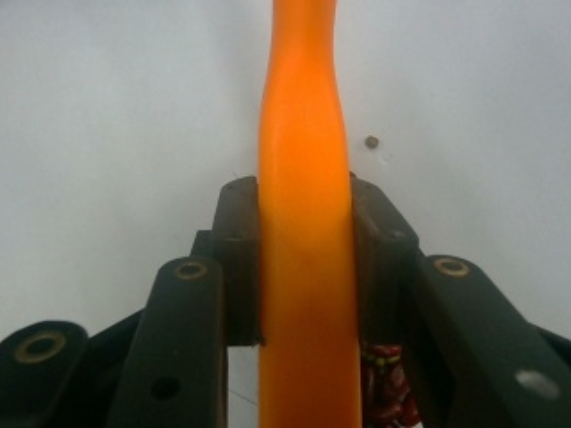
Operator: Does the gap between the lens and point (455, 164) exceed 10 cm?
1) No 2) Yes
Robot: 2
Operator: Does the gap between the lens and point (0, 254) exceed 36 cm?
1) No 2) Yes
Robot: 1
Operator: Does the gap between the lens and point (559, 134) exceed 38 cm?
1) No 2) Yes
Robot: 1
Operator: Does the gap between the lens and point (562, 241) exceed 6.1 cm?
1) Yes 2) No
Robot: 1
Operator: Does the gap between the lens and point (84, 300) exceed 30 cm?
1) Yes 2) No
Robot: 2
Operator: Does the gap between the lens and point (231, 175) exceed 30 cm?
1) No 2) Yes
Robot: 1
